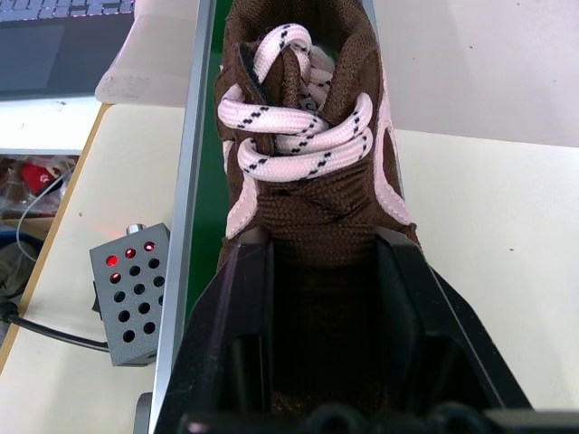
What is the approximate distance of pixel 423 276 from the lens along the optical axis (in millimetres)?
73

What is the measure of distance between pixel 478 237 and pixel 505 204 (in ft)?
0.10

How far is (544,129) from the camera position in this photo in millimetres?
236

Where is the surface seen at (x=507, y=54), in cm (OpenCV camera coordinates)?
(16.3, -12.2, 26.2)

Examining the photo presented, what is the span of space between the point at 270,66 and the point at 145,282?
0.14 meters

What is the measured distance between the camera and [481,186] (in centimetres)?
21.9

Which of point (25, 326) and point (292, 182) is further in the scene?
point (25, 326)

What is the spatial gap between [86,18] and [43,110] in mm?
118

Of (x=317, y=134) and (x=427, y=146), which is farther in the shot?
(x=427, y=146)

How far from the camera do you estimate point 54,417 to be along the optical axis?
185mm

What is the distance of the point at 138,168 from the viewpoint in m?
0.22

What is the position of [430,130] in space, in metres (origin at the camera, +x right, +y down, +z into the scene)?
(0.094, -0.058, 0.237)

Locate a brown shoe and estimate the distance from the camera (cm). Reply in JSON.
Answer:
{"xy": [308, 136], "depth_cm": 8.5}

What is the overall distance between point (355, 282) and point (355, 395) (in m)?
0.03

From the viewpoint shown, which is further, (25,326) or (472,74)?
(472,74)

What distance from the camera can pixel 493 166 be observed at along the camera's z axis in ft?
0.73

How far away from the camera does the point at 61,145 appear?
0.35m

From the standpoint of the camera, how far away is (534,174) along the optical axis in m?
0.22
